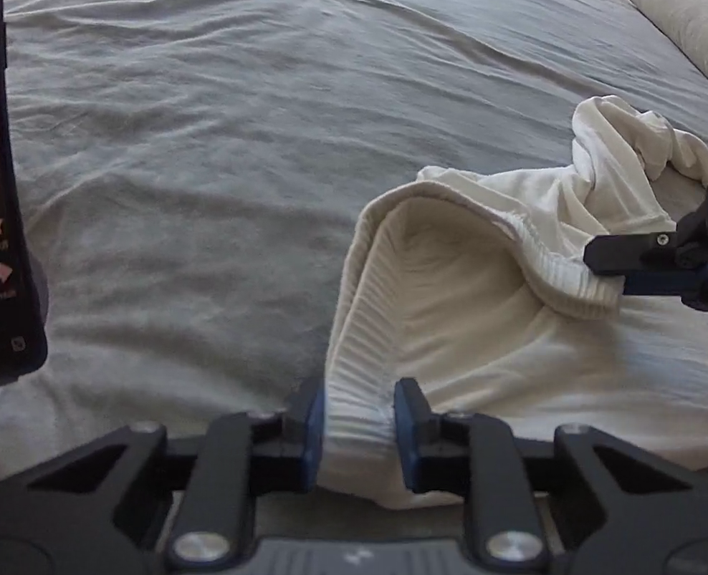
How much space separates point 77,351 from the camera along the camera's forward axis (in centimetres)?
16.3

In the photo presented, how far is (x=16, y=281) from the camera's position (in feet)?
0.422

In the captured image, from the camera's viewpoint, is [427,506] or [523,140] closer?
[427,506]

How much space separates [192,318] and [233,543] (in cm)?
12.7

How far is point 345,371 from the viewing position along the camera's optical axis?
0.164 m

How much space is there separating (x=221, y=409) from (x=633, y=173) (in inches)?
11.48

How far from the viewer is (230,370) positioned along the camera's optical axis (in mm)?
171

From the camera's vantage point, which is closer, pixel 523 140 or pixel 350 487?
pixel 350 487

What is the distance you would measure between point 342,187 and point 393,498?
15.4 centimetres

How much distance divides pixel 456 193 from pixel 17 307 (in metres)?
0.164

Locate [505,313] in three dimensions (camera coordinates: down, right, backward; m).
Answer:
(0.011, 0.060, -0.206)

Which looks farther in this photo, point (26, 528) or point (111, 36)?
point (111, 36)

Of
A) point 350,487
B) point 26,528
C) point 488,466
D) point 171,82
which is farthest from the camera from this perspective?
point 171,82

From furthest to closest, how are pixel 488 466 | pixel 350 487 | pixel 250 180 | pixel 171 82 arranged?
pixel 171 82
pixel 250 180
pixel 350 487
pixel 488 466

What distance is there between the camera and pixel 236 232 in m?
0.216

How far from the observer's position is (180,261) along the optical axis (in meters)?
0.199

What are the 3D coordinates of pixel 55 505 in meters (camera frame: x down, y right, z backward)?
(0.032, -0.043, -0.065)

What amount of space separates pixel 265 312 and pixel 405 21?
15.37 inches

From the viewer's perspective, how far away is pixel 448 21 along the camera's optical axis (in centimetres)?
50.4

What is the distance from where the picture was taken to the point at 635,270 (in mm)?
201

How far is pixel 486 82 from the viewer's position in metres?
0.404

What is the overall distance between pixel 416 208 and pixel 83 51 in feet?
0.849

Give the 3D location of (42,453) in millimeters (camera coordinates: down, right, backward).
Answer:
(50, -92, -135)
